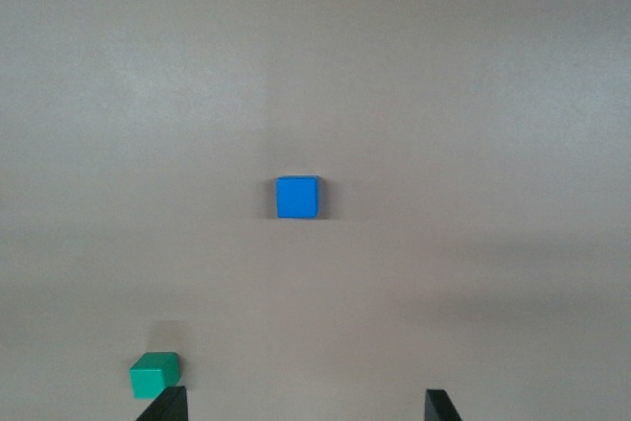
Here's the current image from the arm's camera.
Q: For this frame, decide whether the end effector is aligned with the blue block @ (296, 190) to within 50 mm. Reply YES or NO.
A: NO
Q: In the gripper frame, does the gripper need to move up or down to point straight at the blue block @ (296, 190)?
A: The gripper should go up.
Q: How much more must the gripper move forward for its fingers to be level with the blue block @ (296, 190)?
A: About 0.352 m along the axis.
